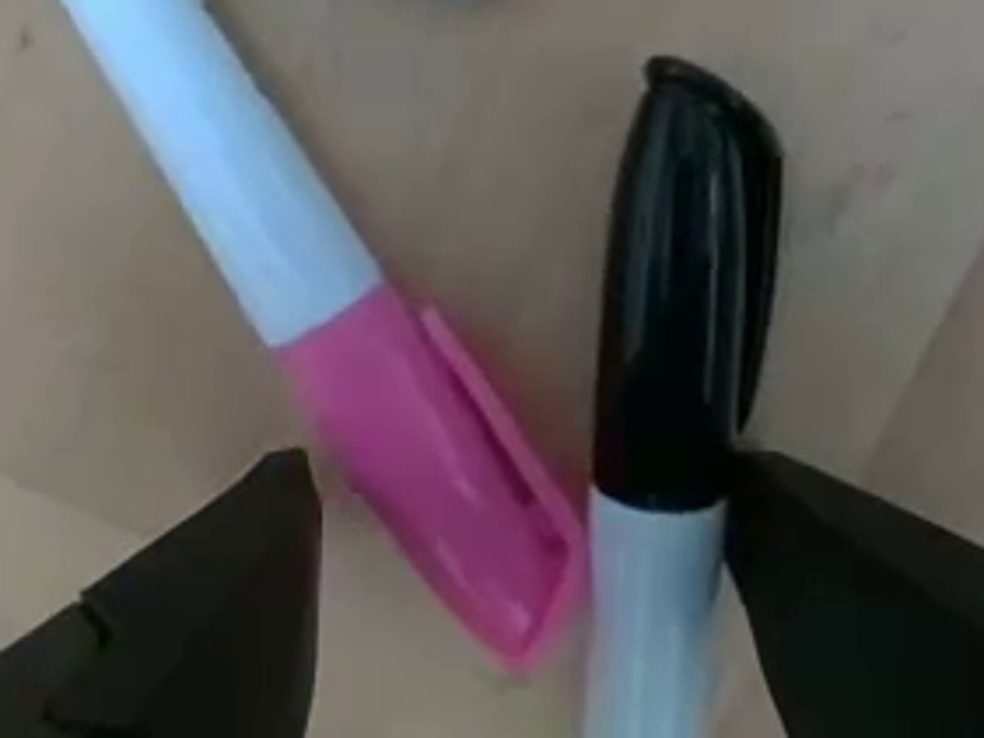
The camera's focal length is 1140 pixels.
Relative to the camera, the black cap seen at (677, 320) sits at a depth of 9.5 cm.
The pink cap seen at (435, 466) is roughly 1.5 cm across.
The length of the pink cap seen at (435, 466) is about 3.5 cm.
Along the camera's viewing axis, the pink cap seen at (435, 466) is 10.1 cm out.
